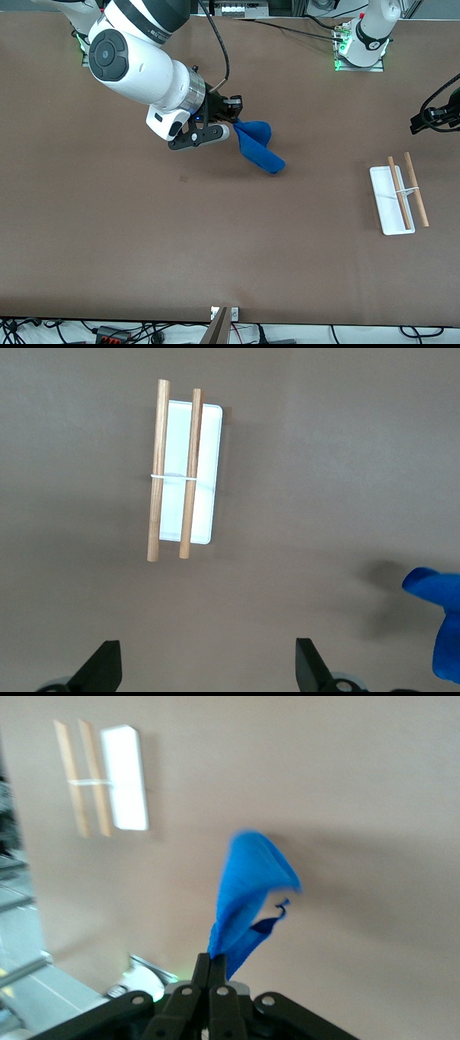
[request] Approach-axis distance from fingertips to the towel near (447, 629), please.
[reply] 22.6 cm
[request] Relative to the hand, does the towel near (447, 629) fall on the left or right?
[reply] Right
